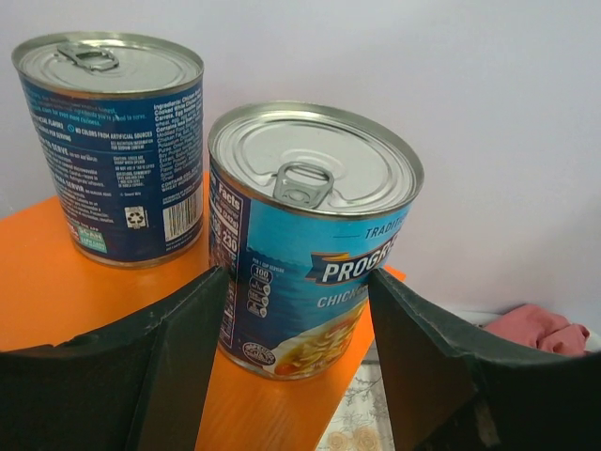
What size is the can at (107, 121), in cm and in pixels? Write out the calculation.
Physical span ≈ 13.1 cm
Opposite edges: (107, 32), (107, 263)
Span in the image = 263 - 32 = 231 px
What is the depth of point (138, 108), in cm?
16.0
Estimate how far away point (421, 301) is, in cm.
10.6
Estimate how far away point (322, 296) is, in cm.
14.4
